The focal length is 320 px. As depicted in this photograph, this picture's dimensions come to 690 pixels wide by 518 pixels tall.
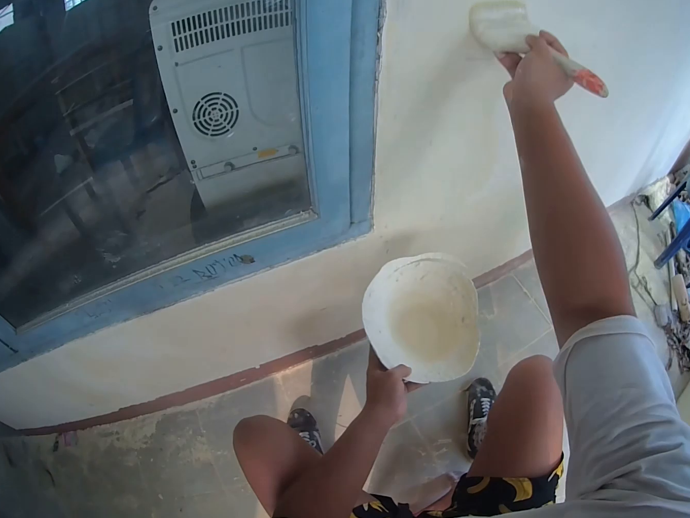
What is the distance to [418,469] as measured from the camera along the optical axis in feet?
2.372

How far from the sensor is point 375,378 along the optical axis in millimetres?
432

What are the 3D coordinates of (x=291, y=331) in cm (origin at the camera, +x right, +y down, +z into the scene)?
(-13.1, 17.2, 74.5)

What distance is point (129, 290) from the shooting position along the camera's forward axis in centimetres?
41.6

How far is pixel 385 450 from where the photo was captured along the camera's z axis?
773 millimetres

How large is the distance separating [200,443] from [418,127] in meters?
0.998

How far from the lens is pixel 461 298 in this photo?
537 mm

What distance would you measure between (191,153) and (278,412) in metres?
0.707

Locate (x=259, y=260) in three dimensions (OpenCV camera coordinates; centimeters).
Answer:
(-13.9, 0.4, 50.3)

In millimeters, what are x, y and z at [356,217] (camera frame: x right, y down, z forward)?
(19, -69, 522)

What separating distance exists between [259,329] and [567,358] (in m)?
0.600

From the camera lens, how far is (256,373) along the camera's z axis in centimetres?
84.9

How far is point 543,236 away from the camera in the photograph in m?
0.249

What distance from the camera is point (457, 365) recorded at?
477 mm

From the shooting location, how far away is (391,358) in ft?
1.534
